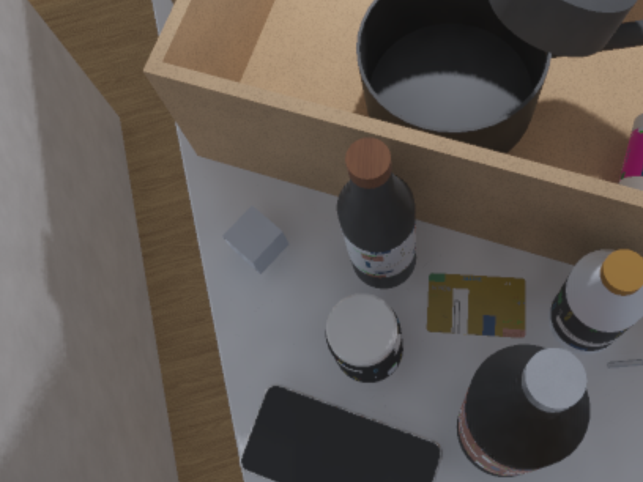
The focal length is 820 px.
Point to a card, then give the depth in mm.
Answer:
(476,304), 729 mm

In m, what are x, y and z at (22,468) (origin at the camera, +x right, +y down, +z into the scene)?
(-0.335, 0.255, 0.941)

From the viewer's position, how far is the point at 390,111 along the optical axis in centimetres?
68.9

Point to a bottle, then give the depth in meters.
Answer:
(601,300), 0.586 meters

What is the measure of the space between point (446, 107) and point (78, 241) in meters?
0.748

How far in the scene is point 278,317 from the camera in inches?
29.44

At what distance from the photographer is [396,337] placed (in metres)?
0.638

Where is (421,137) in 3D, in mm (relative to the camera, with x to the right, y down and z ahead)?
(74, -77, 601)

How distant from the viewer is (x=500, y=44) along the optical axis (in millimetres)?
798

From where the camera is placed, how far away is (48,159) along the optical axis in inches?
49.99

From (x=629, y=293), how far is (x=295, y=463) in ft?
1.018

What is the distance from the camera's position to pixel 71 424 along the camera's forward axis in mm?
1110

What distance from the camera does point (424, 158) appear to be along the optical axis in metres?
0.617

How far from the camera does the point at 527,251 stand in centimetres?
73.7
